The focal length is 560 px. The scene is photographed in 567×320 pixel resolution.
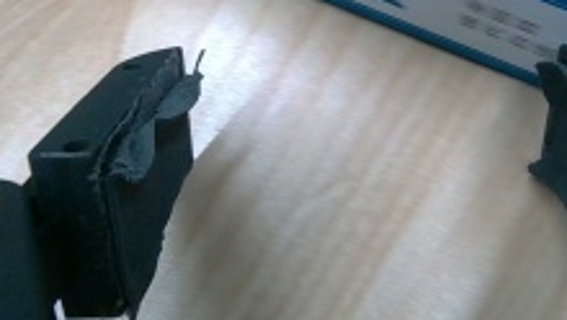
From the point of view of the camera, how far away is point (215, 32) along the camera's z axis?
0.12m

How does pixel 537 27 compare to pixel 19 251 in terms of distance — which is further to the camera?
pixel 537 27

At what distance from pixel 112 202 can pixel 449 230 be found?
0.192 feet

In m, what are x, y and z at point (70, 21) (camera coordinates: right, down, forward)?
(-0.046, -0.030, 0.122)

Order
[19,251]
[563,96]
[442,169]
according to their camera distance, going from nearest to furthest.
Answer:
1. [19,251]
2. [563,96]
3. [442,169]

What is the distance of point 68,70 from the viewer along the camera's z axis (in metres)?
0.12

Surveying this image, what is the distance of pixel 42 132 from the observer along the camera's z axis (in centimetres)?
11.3

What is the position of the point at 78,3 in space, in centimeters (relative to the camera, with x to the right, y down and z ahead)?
(-4.5, -3.4, 12.4)

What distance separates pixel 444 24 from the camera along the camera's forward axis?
0.10 metres

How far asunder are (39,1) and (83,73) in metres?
0.02

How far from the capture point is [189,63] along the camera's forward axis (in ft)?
0.38

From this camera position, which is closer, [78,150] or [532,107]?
[78,150]

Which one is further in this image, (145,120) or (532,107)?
(532,107)

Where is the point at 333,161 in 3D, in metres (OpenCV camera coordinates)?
(0.010, 0.000, 0.105)

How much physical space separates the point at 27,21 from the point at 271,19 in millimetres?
53

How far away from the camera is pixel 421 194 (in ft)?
0.33

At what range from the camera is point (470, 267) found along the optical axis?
0.10 meters

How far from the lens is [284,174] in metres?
0.10

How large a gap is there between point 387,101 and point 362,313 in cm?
3.9

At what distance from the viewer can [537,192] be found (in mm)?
99

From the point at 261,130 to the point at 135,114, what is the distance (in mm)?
37

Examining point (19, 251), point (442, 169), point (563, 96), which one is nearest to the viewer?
point (19, 251)
